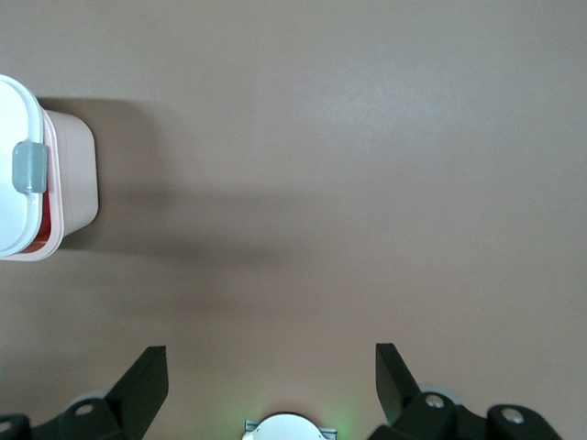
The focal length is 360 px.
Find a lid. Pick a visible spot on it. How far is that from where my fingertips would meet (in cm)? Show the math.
Where the fingertips would meet: pixel (272, 350), depth ≈ 16.4 cm
Lid: pixel (23, 151), depth ≈ 46.2 cm
Forward = object depth - fingertip depth = 46.2 - 16.4 = 29.8 cm
Right of the fingertips ≈ -34.7 cm
Down from the fingertips ≈ -15.2 cm
Distance = sqrt(forward^2 + right^2 + down^2) = sqrt(29.8^2 + (-34.7)^2 + (-15.2)^2) = 48.2 cm
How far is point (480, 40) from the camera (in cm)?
54.0
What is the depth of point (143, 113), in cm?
59.9
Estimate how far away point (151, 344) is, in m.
0.70
